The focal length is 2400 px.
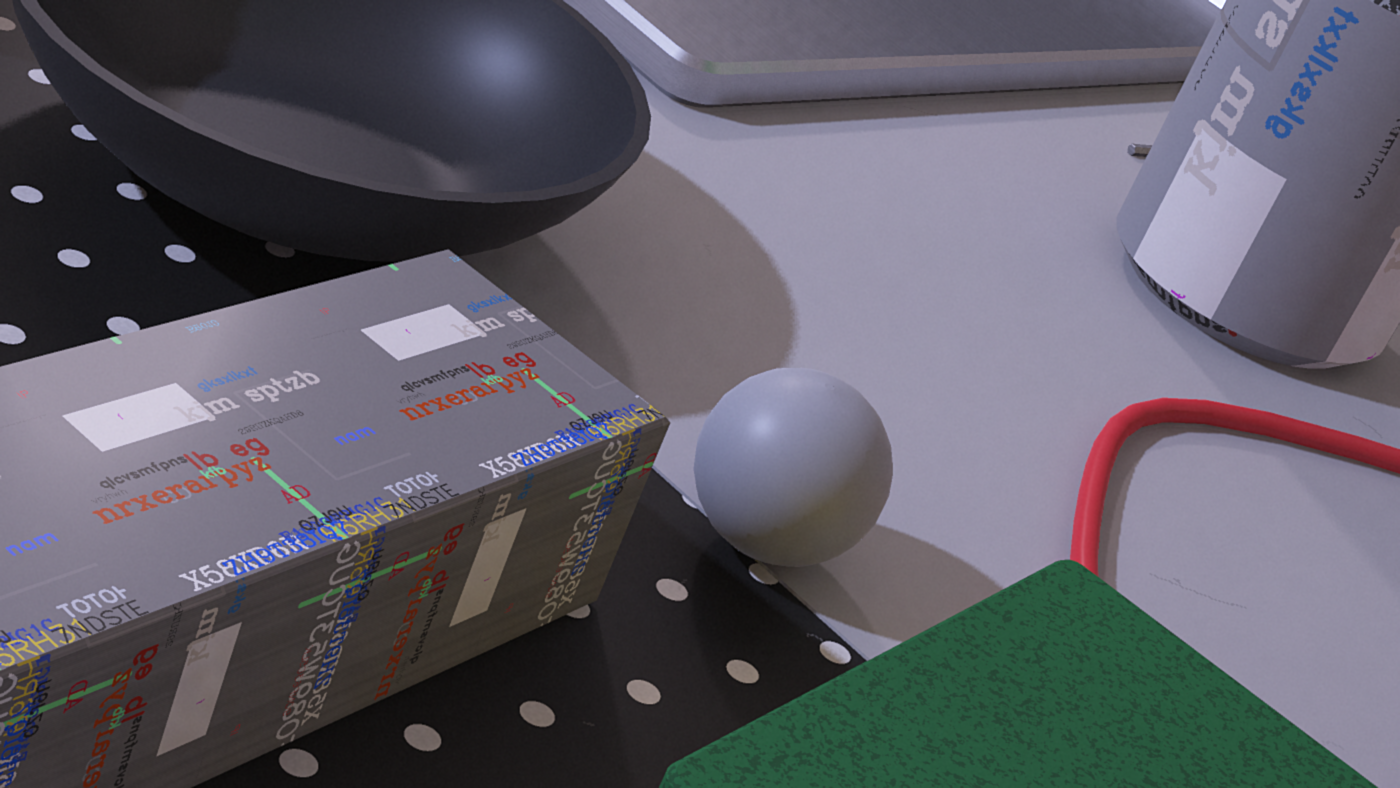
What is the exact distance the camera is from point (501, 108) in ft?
1.599

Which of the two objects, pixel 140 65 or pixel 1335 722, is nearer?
pixel 1335 722

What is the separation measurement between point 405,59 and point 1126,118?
232 mm

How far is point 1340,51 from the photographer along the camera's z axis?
508mm

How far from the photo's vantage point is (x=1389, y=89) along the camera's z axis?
1.664 feet

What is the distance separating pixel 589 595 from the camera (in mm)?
378

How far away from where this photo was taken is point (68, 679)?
0.279m

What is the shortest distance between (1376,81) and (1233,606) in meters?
0.128

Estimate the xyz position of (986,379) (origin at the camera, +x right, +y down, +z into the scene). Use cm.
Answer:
(5.9, -0.3, 49.2)

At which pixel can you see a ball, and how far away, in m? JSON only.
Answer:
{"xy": [793, 467], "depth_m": 0.387}

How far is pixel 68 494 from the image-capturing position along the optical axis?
298mm

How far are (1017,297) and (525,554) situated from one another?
20.6 centimetres

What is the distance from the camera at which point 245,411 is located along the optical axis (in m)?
0.326

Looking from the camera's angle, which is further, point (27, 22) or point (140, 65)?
point (140, 65)

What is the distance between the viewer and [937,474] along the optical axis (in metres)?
0.453

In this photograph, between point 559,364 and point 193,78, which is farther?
point 193,78

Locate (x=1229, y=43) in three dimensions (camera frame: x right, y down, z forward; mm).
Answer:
(117, -78, 531)

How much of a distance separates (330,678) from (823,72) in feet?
0.926
